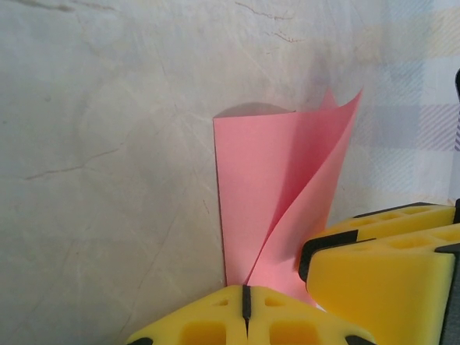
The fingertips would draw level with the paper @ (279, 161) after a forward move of 3 centimeters.
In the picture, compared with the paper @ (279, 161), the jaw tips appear lower.
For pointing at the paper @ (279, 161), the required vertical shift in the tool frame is up.
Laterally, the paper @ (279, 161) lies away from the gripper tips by 1 centimeter to the right.
